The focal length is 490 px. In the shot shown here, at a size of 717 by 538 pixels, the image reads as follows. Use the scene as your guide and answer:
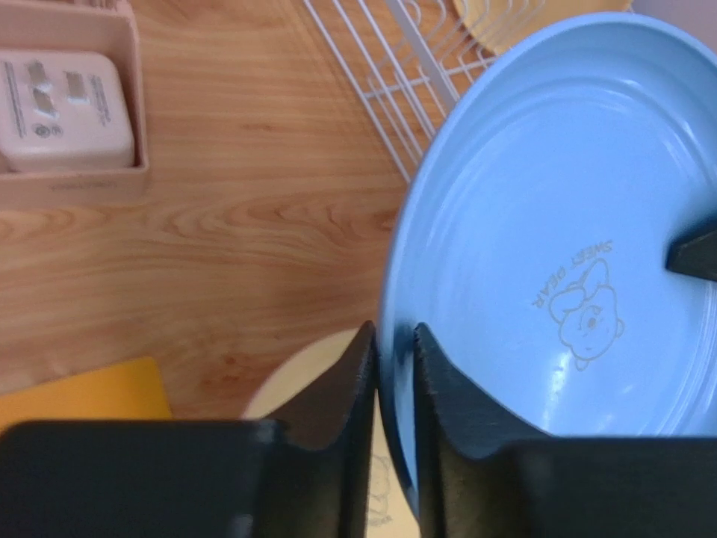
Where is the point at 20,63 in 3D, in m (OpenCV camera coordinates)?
(-0.161, -0.099, 0.245)

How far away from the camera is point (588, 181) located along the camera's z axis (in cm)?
17.1

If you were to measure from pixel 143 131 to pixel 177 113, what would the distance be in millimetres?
74

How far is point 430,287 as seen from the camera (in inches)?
5.72

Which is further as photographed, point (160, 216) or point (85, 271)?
point (160, 216)

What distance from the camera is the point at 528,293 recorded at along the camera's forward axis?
0.551ft

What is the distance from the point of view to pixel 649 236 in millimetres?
189

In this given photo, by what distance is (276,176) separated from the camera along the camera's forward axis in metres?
0.363

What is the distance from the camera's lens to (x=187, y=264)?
0.317m

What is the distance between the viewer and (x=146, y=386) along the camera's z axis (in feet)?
0.941

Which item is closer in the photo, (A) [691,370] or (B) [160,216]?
(A) [691,370]

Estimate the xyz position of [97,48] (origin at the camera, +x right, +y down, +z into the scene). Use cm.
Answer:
(-13.5, -11.4, 26.2)

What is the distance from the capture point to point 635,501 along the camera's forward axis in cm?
3.0

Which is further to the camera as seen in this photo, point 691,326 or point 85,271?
point 85,271

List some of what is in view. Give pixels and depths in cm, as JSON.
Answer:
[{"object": "white box", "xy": [53, 106], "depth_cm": 24.6}]

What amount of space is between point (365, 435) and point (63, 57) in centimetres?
25.7

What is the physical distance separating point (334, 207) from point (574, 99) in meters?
0.240

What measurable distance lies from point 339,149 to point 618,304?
264mm
